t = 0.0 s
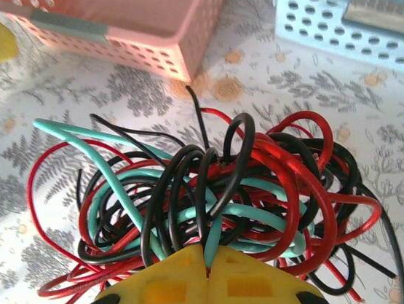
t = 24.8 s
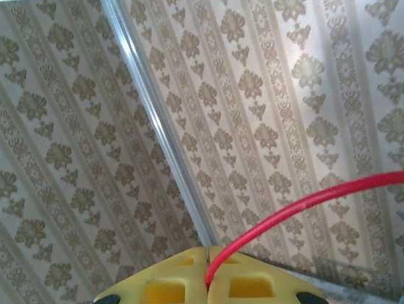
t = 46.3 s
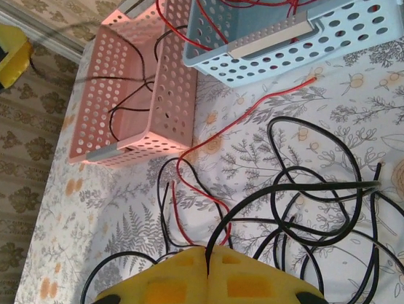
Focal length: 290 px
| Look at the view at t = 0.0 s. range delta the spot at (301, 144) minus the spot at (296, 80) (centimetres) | -17.4 |
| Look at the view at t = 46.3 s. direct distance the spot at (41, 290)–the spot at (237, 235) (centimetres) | 48.4 |
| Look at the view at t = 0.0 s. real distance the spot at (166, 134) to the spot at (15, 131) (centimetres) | 17.8 |
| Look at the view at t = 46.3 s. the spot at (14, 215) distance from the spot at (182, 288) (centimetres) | 81.3 |
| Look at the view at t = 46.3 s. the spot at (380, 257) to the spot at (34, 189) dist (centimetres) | 80.2 |
